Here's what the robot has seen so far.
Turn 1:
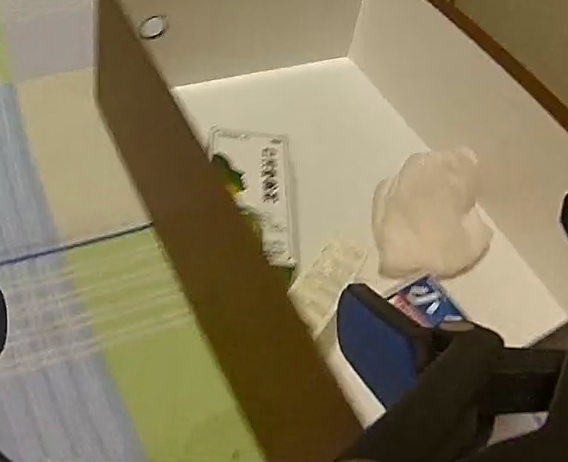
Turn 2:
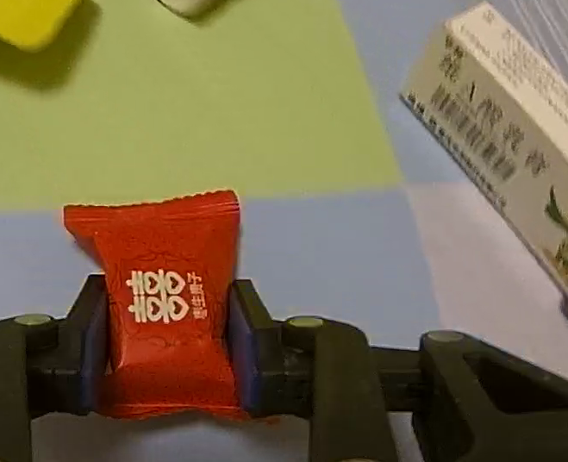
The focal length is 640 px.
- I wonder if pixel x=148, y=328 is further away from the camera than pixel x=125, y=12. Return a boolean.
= False
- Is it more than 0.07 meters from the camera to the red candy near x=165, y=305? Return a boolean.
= True
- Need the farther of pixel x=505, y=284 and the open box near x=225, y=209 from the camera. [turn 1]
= pixel x=505, y=284
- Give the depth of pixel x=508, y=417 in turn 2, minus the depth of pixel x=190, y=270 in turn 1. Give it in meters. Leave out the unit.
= -0.285
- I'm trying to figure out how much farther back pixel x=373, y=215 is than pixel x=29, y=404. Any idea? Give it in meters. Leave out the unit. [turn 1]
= 0.123
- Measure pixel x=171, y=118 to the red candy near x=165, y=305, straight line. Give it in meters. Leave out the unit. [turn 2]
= 0.076
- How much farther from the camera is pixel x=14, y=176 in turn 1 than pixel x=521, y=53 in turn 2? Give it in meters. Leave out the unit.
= 0.218
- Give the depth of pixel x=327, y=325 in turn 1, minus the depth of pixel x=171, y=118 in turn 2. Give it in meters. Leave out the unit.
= 0.143
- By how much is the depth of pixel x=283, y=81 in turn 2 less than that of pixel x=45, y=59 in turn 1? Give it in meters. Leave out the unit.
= 0.280
